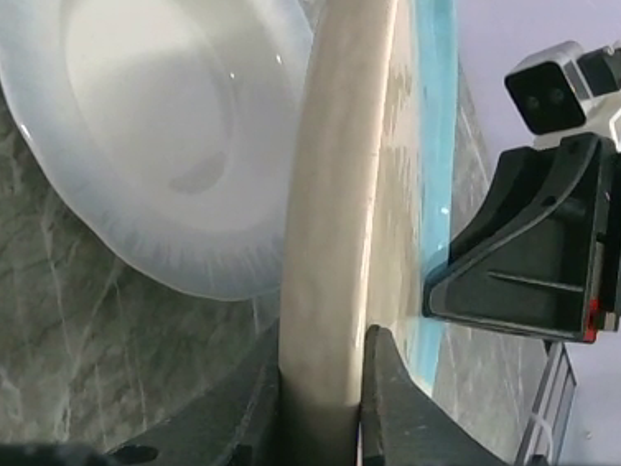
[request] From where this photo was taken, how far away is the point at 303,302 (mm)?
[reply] 100mm
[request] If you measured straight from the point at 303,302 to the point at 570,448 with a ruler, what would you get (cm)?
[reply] 74.6cm
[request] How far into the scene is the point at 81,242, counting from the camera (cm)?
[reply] 24.8cm
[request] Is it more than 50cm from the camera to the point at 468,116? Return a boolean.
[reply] True
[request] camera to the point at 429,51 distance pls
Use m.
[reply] 0.240m
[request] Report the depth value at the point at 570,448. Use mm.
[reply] 732mm
